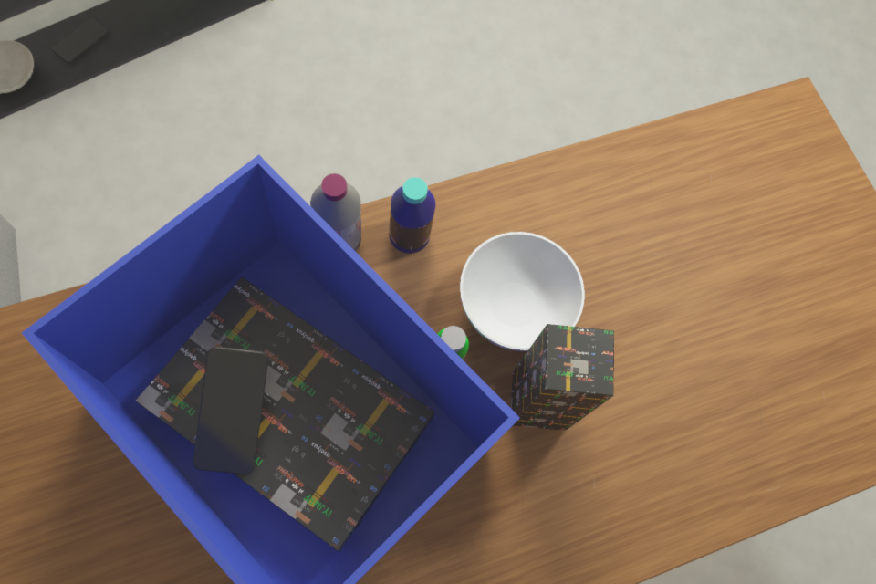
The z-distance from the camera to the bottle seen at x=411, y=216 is 97.6 cm.
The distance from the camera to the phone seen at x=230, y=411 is 88.9 cm.
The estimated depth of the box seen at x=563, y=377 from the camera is 81.3 cm.
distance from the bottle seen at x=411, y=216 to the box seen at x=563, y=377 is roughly 29.3 cm
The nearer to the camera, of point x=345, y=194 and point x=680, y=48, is point x=345, y=194.
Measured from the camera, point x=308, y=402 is 93.4 cm away.
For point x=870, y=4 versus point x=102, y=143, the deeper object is point x=870, y=4.
